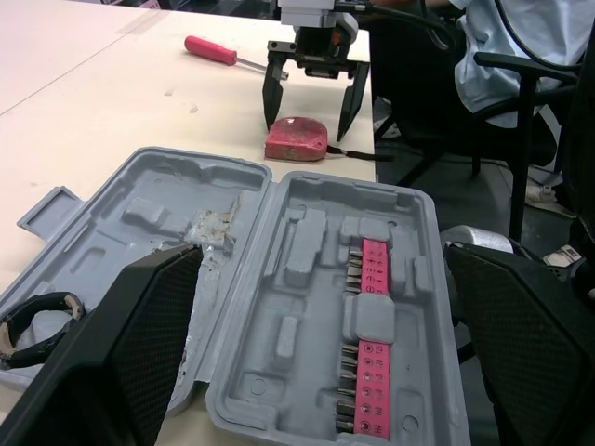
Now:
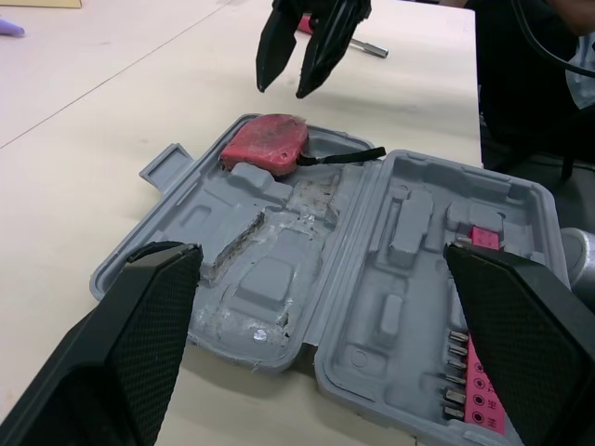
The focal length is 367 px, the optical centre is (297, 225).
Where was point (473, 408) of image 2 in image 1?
[361, 417]
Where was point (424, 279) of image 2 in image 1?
[320, 296]
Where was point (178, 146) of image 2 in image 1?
[62, 189]
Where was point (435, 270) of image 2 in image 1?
[332, 286]
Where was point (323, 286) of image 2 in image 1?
[218, 318]
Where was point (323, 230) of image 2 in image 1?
[222, 260]
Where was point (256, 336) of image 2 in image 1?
hidden
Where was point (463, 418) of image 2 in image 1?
[352, 430]
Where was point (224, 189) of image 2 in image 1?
[119, 228]
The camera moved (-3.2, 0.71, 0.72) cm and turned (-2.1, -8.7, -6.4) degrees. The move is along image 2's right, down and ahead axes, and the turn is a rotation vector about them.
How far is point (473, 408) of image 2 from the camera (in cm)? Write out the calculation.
Same point in image 1: (361, 417)
Lens distortion: small
Without the rotation = (361, 417) rotated by (2.1, 8.7, 6.4) degrees = (397, 415)
Shift in x = 397 - 473 = -76 px
Pixels from centre = 397 - 297 = 100 px
Depth = (focal length * move right - pixels from centre * move ahead) / shift = (367 * (-3.2) - 100 * 0.72) / (-76) = (-1174.4 - 72) / (-76) = -1246.4 / (-76) = 16.4 cm
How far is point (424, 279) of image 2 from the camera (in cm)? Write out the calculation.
Same point in image 1: (320, 296)
Lens distortion: small
Without the rotation = (320, 296) rotated by (2.1, 8.7, 6.4) degrees = (369, 289)
Shift in x = 369 - 424 = -55 px
Pixels from centre = 369 - 297 = 72 px
Depth = (focal length * move right - pixels from centre * move ahead) / shift = (367 * (-3.2) - 72 * 0.72) / (-55) = (-1174.4 - 51.84) / (-55) = -1226.24 / (-55) = 22.3 cm
